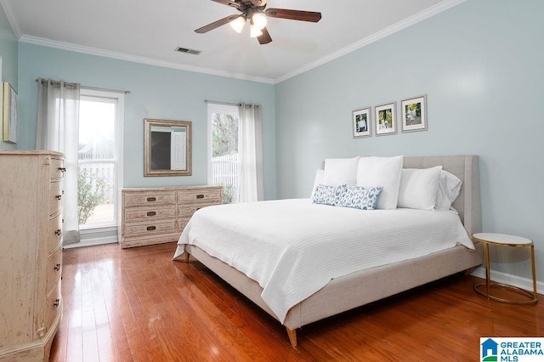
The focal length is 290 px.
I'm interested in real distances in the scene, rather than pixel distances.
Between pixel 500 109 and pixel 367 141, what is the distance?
1491mm

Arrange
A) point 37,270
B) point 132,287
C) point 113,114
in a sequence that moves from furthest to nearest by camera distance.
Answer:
point 113,114 > point 132,287 > point 37,270

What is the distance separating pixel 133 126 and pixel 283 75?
2.70m

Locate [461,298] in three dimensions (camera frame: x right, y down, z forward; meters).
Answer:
(1.53, 0.95, 2.37)

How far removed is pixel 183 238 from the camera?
3.30 meters

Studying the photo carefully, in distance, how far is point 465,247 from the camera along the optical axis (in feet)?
8.69

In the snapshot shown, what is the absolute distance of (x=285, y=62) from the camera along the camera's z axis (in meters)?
4.68

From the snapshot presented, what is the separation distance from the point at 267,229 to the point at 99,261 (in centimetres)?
245

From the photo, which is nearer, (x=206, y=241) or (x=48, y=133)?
(x=206, y=241)

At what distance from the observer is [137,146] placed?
4.44 m

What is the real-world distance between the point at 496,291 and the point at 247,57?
4.13 metres

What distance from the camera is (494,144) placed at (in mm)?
2688

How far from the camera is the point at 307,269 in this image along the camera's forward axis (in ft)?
5.80

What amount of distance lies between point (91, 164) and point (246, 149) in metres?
2.43

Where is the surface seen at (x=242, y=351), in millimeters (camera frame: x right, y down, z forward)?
(-170, 986, 1698)

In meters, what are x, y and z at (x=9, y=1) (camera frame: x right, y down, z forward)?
(-2.60, -1.78, 2.91)

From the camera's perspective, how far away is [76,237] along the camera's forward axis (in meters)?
3.91

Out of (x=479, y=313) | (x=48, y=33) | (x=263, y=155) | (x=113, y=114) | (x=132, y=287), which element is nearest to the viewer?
(x=479, y=313)

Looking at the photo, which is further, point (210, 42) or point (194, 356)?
point (210, 42)

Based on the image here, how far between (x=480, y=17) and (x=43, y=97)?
4.99 m

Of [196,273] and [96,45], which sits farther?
[96,45]

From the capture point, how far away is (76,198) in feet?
12.9

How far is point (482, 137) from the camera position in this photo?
2770 millimetres
